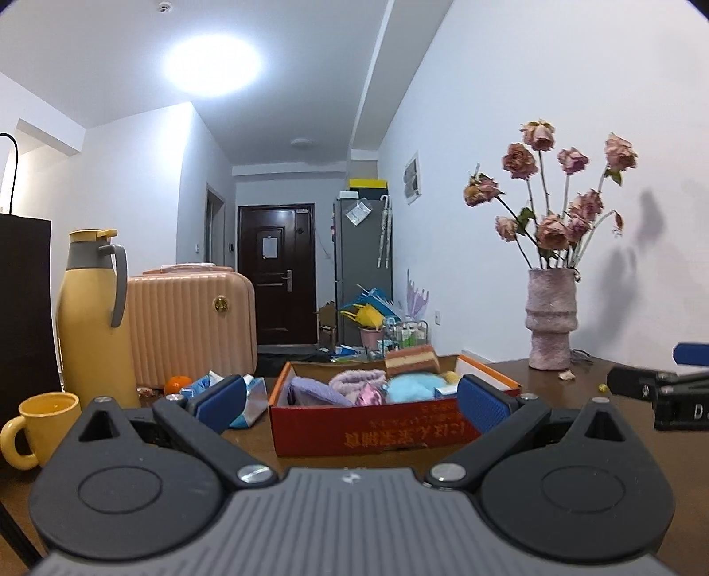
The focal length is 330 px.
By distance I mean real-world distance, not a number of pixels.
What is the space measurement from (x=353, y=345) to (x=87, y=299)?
112.96 inches

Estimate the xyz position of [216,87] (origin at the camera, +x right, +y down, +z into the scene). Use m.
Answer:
(-1.190, -1.818, 2.283)

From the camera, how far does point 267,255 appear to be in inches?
184.53

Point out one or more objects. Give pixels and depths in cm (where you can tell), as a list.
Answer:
- red cardboard box (372, 426): 36.6 cm
- purple cloth (310, 392): 38.9 cm
- pink fluffy band (357, 381)

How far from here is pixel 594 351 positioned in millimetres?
731

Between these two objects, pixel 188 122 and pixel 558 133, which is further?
pixel 188 122

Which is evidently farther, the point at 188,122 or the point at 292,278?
the point at 292,278

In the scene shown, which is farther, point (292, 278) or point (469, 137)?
point (292, 278)

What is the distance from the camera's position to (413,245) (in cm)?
249.1

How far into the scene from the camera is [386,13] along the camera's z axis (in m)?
1.481

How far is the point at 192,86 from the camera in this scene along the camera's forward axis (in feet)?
7.188

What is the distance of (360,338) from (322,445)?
274.7cm

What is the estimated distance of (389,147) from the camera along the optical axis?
3078mm

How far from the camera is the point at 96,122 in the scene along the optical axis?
2.266m

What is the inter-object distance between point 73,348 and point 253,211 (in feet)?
15.109

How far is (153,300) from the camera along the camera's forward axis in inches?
21.38

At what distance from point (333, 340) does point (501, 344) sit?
2.789 metres

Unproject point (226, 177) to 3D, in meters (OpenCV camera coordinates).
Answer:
(-1.705, -1.599, 4.035)
